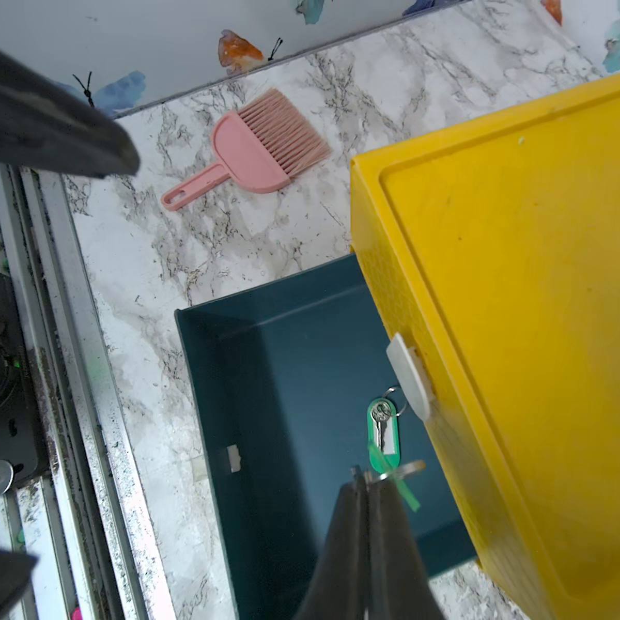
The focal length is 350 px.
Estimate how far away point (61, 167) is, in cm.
8.0
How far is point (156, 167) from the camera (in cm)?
41.2
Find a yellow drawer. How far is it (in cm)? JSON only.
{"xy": [602, 244], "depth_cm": 14.7}
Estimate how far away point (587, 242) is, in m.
0.147
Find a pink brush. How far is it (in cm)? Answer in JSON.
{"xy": [268, 145], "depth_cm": 42.2}
